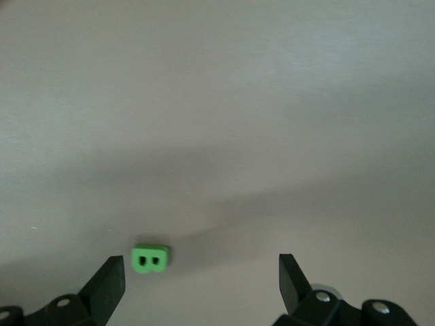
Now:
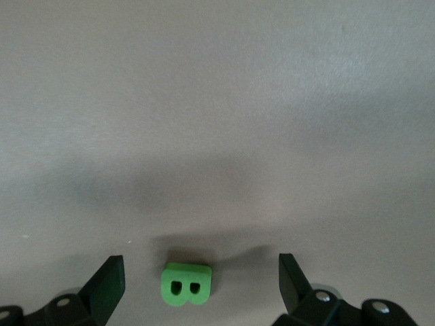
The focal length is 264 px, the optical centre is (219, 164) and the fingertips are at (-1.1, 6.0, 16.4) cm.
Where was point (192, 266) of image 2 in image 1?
[154, 246]
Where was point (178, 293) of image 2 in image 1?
[143, 264]
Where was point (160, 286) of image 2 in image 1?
[130, 260]
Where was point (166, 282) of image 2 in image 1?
[135, 257]
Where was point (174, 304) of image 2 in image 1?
[141, 272]
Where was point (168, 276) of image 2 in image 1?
[137, 253]
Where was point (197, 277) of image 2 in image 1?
[157, 253]
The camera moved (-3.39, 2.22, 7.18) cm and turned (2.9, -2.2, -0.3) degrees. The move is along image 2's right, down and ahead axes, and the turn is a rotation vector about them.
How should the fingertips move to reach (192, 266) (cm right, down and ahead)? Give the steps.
Same point in image 1: (154, 246)
Lens distortion: small
Without the rotation = (154, 246) rotated by (-2.9, 2.2, 0.3) degrees = (163, 260)
Disparity in x = 163 - 192 = -29 px
Pixels from centre = 163 - 219 = -56 px
Depth = (focal length * move right - pixels from centre * move ahead) / disparity = (264 * (-3.39) - (-56) * 7.18) / (-29) = (-894.96 - (-402.08)) / (-29) = -492.88 / (-29) = 17.0 cm
Right of the camera = (x - centre x) * depth / focal length = (192 - 219) * 17.0 / 264 = -1.7 cm
Down from the camera = (y - centre y) * depth / focal length = (266 - 164) * 17.0 / 264 = 6.6 cm
From the fingertips = (right, down, depth) - fingertips = (-1.7, 6.6, 17.0) - (-1.1, 6.0, 16.4) = (-0.6, 0.6, 0.6) cm
Between the fingers? maybe
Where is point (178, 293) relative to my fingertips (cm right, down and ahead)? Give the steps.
Same point in image 1: (143, 264)
Lens distortion: small
Without the rotation = (143, 264) rotated by (-2.9, 2.2, 0.3) degrees = (152, 278)
Disparity in x = 152 - 178 = -26 px
Pixels from centre = 152 - 219 = -67 px
Depth = (focal length * move right - pixels from centre * move ahead) / disparity = (264 * (-3.39) - (-67) * 7.18) / (-26) = (-894.96 - (-481.06)) / (-26) = -413.9 / (-26) = 15.9 cm
Right of the camera = (x - centre x) * depth / focal length = (178 - 219) * 15.9 / 264 = -2.5 cm
Down from the camera = (y - centre y) * depth / focal length = (293 - 164) * 15.9 / 264 = 7.8 cm
From the fingertips = (right, down, depth) - fingertips = (-2.5, 7.8, 15.9) - (-1.1, 6.0, 16.4) = (-1.4, 1.8, -0.5) cm
Between the fingers? maybe
